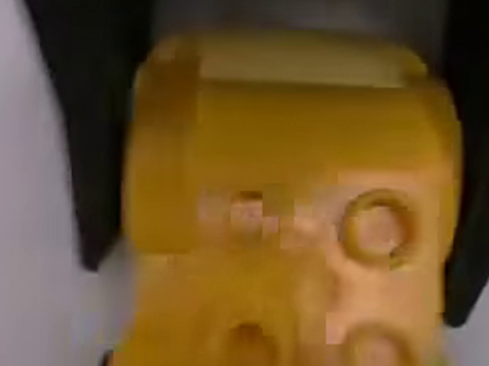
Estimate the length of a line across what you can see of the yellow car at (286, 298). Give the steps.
Real size ≈ 5.0 cm
Edge pixels: (132, 298), (442, 298)
Size in the image = 442 - 132 = 310 px
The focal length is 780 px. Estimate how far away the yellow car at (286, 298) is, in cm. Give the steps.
Distance from the camera = focal length × real size / size in the image = 780 × 5.0 / 310 = 12.6 cm
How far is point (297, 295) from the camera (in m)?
0.121
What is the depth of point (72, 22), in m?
0.125
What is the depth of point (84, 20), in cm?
12.5
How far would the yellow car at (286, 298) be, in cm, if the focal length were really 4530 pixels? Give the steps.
Distance from the camera = focal length × real size / size in the image = 4530 × 5.0 / 310 = 73.1 cm
